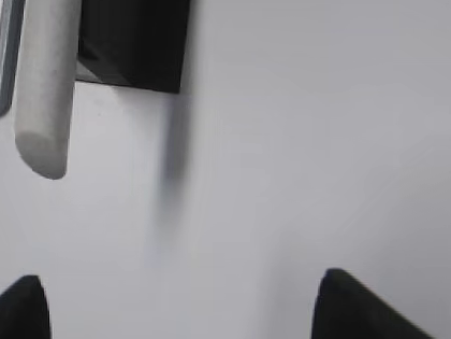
Determine if the end effector, advanced 20 centimetres along its pointing direction, would still be short of the handle.
no

Please state the horizontal and vertical adjustment that aligns the gripper's axis with the handle. Round it. Spell it out.
left: five centimetres / up: three centimetres

